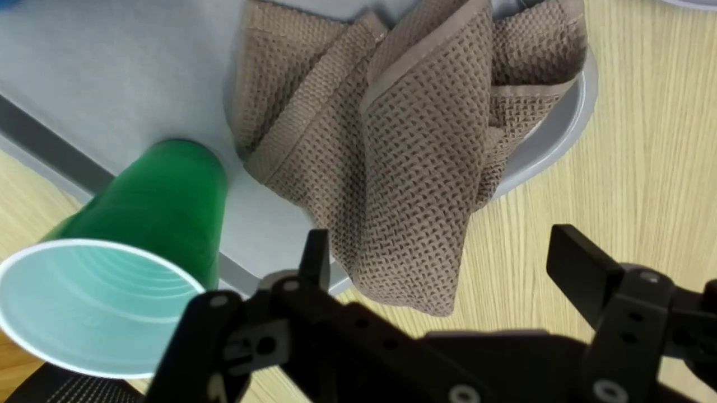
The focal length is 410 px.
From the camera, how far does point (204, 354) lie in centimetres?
8.7

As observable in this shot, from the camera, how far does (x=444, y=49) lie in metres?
0.185

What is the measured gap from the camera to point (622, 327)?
86mm

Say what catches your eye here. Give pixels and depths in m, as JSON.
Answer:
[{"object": "gray tray", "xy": [140, 68], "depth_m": 0.237}, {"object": "bunched brown cloth", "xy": [420, 162], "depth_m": 0.196}, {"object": "upright green cup", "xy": [168, 207], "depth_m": 0.196}]

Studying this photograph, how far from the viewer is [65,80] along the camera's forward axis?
0.237m

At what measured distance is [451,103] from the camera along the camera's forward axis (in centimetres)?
19.0

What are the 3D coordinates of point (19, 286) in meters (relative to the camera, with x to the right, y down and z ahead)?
(-0.149, 0.039, 0.178)

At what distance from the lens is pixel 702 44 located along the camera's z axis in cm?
25.9

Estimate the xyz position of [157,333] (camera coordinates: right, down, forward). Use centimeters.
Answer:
(-11.2, 7.5, 22.3)

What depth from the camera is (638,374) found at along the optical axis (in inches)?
2.87

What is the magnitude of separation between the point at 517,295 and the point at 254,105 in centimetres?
29.0

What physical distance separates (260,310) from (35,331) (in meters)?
0.153

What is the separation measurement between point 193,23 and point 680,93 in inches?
12.37

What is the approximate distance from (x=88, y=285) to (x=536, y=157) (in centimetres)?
28.2

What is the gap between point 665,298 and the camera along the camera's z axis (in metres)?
0.100

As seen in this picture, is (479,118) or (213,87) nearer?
(479,118)

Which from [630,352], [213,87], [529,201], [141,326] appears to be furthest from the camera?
[529,201]

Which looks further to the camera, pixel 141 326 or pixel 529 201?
pixel 529 201
